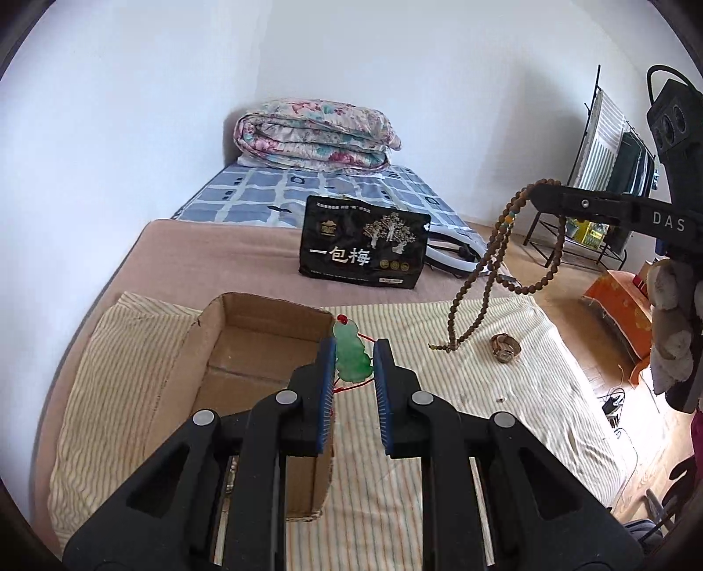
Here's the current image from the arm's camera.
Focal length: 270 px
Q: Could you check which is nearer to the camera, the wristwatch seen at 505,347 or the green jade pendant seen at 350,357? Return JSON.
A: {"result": "green jade pendant"}
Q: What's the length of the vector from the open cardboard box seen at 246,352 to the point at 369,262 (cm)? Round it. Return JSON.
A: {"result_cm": 27}
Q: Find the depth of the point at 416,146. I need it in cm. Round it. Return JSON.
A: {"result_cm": 157}
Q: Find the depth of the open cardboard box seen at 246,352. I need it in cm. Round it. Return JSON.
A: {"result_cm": 33}
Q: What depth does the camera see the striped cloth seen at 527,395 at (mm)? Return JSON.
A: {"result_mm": 351}
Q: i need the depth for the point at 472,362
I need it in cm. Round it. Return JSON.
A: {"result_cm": 40}
